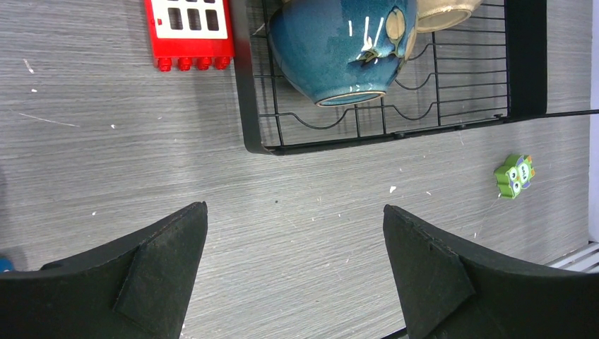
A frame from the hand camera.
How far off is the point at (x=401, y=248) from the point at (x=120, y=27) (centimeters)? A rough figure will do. 27 cm
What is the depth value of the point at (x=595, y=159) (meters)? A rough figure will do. 0.60 m
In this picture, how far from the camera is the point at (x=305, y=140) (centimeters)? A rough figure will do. 33 cm
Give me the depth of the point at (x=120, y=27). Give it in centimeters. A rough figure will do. 25 cm
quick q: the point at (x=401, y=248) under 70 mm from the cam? No
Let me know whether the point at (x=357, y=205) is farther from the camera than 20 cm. Yes
